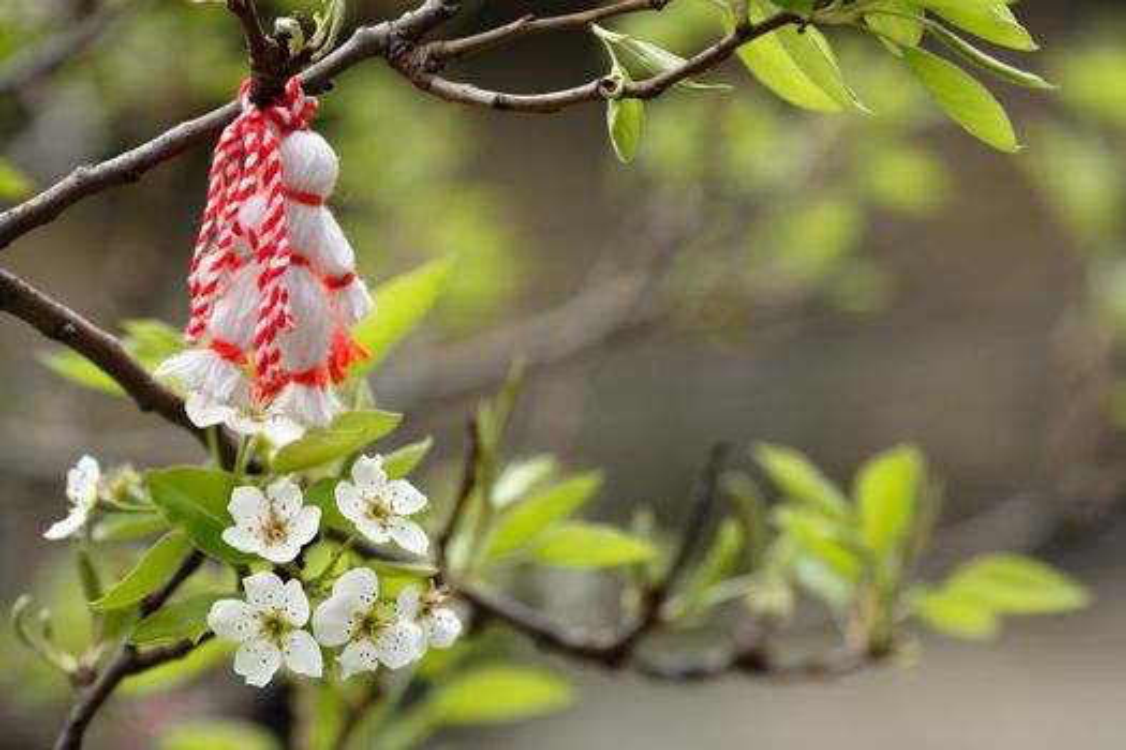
From the camera, how far is the green leaf at x=1017, y=586, in centimeters?
Its depth is about 79.9 centimeters.
Looking at this photo, what's the depth of the pear blossom at x=269, y=628, in centimeters?
About 55.4 centimeters from the camera.
Let me check the distance from the green leaf at x=1017, y=586 to the pear blossom at x=269, y=628. Measure in centimeters.
About 34.8 centimeters apart.
Let me know whether the red and white tassel is farther from the camera than 100 centimeters.
No
